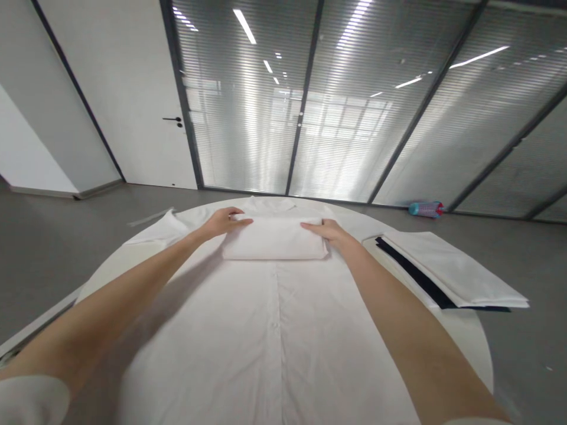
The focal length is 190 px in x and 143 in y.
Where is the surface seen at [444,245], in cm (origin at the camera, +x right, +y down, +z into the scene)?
(39.7, 10.8, 45.4)

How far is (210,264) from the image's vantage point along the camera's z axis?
1.384 ft

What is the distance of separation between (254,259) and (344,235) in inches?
8.68

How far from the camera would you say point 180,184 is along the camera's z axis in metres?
2.348

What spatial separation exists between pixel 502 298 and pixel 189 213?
2.562ft

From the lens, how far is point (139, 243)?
483 mm

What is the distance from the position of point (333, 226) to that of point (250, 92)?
377.2cm

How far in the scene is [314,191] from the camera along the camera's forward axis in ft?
11.262

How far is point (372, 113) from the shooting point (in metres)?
5.955

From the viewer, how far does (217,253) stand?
17.60 inches

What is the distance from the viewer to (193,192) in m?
2.373

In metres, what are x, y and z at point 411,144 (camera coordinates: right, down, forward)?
(1.566, -1.098, 2.253)

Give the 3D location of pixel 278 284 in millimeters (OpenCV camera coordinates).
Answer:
(-11, 198, 388)

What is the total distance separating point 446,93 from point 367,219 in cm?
309.5

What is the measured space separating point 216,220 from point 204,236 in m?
0.054

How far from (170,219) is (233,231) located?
0.262 m

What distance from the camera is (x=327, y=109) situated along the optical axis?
6.812 meters

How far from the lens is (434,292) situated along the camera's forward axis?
36.1 cm
